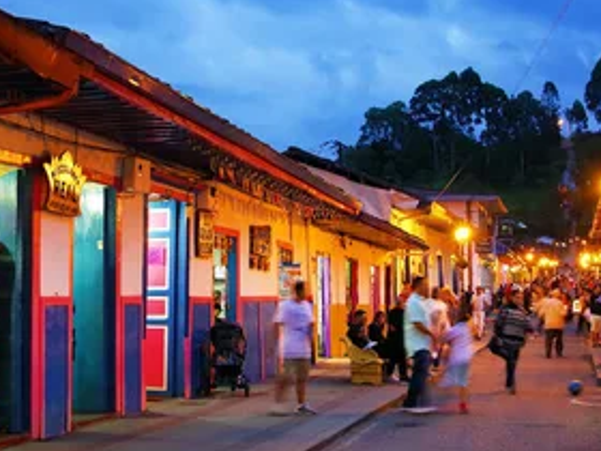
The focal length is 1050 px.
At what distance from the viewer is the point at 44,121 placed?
1085 cm

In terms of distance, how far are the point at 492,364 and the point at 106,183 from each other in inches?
595

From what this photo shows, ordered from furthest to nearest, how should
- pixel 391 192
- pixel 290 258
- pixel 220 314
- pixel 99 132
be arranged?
pixel 391 192, pixel 290 258, pixel 220 314, pixel 99 132

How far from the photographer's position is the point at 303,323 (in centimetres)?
1360

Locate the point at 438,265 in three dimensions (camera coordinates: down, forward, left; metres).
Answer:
(1.71, 45.29, -5.94)

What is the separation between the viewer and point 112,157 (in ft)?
41.0

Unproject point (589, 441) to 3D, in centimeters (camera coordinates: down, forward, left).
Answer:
(239, 1165, -319)

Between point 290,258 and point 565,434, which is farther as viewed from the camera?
point 290,258

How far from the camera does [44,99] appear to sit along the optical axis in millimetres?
8572

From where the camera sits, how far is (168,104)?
10807mm

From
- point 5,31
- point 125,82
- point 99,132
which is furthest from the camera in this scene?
point 99,132

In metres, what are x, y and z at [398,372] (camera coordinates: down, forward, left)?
(2.82, 20.18, -1.87)

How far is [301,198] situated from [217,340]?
375 centimetres

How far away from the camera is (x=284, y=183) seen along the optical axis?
16.5m

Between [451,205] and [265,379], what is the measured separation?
33.3 metres

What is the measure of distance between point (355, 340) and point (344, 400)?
122 inches

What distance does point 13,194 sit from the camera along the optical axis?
10.6m

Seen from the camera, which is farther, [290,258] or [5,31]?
[290,258]

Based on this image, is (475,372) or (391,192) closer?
(475,372)

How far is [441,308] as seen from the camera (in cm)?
1481

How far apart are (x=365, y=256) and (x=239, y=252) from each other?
40.8 feet

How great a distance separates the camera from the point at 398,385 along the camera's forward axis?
18097 millimetres

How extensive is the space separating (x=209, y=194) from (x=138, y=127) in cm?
400
